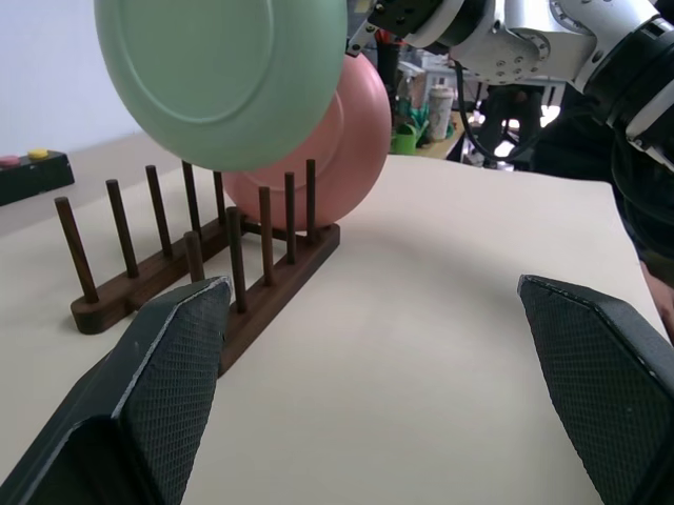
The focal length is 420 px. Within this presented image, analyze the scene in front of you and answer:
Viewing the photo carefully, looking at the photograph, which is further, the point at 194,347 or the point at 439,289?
the point at 439,289

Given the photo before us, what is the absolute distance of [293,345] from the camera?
0.928ft

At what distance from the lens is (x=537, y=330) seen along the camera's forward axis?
9.4cm

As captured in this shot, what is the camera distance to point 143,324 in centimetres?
7.1

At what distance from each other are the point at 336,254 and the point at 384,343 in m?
0.132

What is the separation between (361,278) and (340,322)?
2.57 inches

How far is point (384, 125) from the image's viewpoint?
358 millimetres

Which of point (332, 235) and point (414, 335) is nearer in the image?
point (414, 335)

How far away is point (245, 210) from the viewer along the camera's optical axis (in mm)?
409

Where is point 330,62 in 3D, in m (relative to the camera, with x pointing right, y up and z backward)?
(-0.004, 0.117, -0.252)

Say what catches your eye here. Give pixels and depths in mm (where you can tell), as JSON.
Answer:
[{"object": "rack", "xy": [199, 264], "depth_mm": 236}, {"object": "pink plate", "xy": [354, 148], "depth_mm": 341}, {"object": "green plate", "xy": [228, 74]}]

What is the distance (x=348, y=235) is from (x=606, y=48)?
258mm

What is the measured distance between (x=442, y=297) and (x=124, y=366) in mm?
302

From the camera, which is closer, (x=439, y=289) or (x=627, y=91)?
(x=627, y=91)

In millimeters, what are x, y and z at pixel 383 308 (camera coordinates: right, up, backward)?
(37, -42, -323)

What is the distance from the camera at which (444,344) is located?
28.8cm

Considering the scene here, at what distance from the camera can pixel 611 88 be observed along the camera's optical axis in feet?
0.897

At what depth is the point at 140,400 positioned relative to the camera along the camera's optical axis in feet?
0.198
